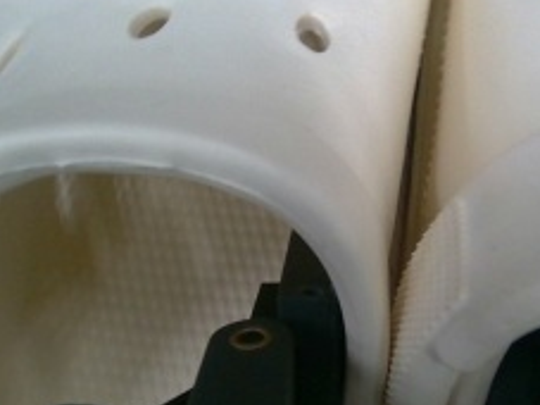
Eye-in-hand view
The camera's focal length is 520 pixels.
How far is pixel (308,322) from where the picture was taken, in millimetres? 73
How far is pixel (255,256) from me, looking through this camera, in millimetres? 132
Compute the depth of pixel (139,227) in camera coordinates. Report lengths in millimetres. 138
From this vantage point, how far off is pixel (193,220), in millimetres? 136
From where this photo was taken, how far away is pixel (101,220), in millimetres? 139
Pixel (193,327) closer than 300 millimeters to the lens? Yes
